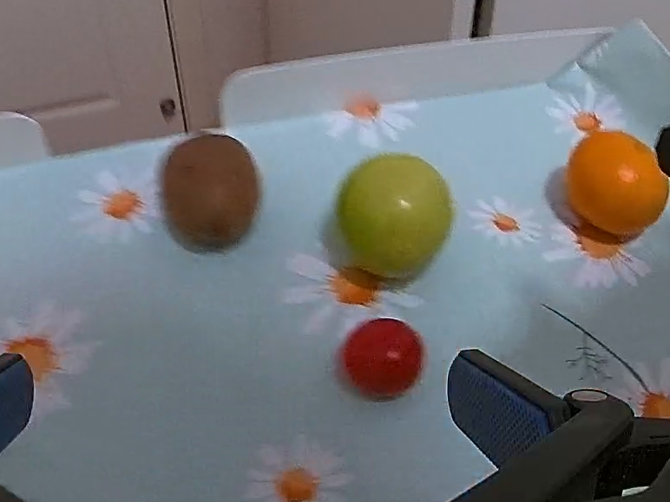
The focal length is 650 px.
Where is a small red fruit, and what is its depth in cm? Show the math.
Position in the image: (384, 357)
Opposite edges: (353, 388), (412, 328)
Apparent size = √((412 − 353)² + (388 − 328)²) = 84 px
Real size ≈ 3.4 cm
Depth = focal length × real size ÷ apparent size = 650 × 3.4 ÷ 84 = 26.3 cm
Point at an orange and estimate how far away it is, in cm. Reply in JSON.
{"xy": [618, 184], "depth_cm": 28.3}
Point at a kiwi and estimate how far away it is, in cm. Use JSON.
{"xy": [210, 190], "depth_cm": 30.9}
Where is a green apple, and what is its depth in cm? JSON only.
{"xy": [394, 214], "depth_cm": 27.2}
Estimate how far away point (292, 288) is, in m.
0.301
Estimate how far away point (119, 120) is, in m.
1.414
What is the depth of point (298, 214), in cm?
33.4
